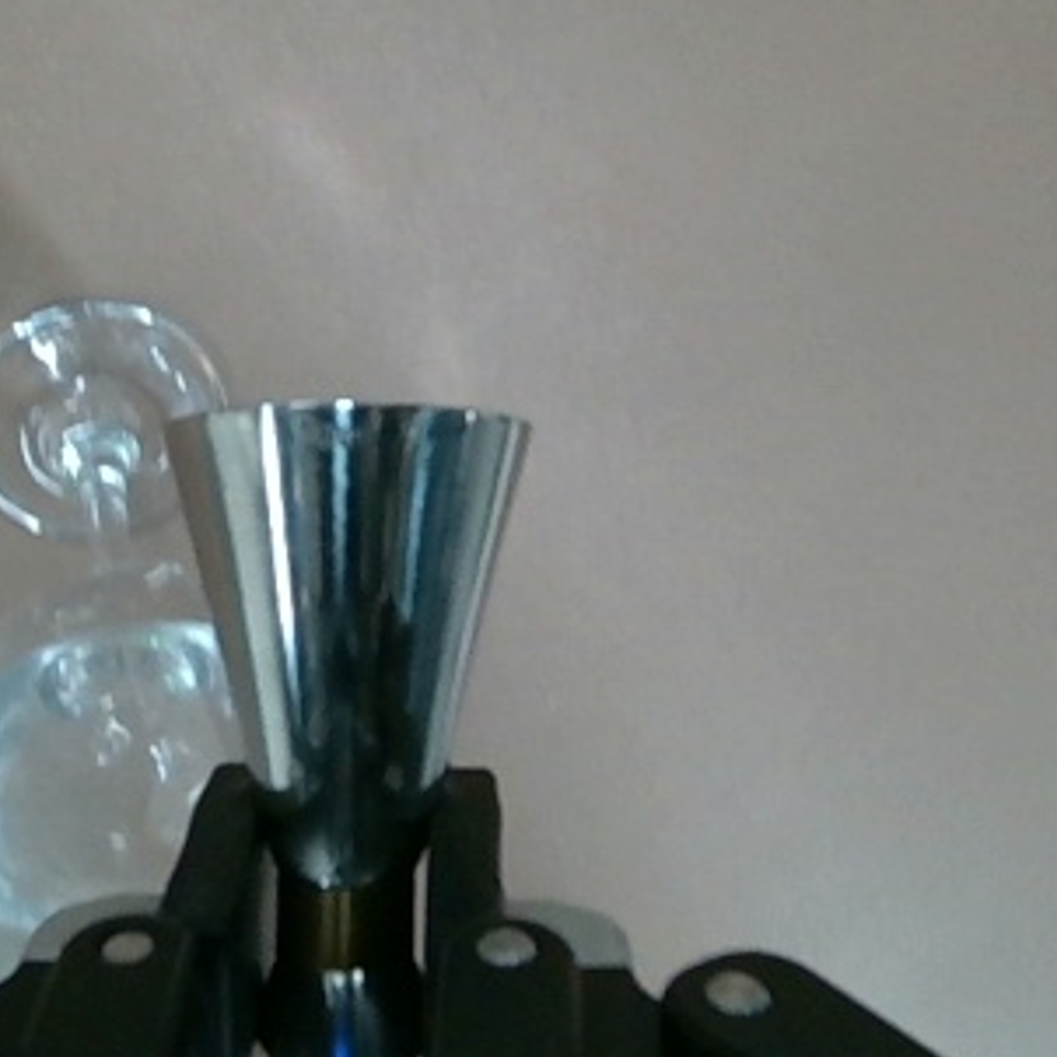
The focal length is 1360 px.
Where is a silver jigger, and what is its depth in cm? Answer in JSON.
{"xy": [341, 516], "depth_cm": 12.8}
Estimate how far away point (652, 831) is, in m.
0.491
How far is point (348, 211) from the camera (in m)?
0.355
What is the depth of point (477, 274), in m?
0.373
